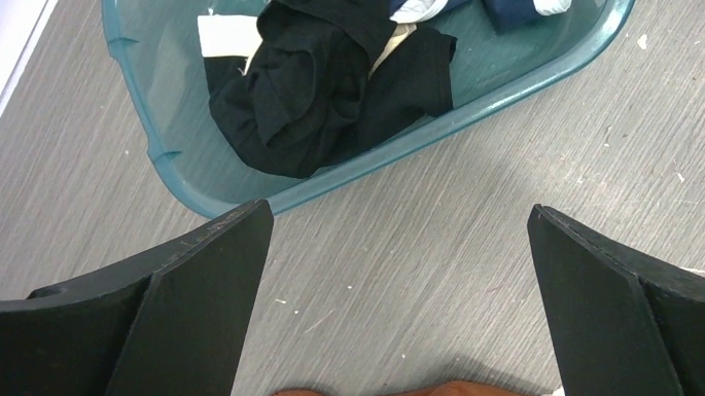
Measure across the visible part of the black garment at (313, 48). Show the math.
Actual size ≈ 15.6 cm
Endpoints: (210, 108), (387, 6)
Size in the image = sqrt((387 - 210)^2 + (108 - 6)^2) = 204 px
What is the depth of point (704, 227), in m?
0.33
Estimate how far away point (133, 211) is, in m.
0.43
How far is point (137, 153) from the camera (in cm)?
43.2
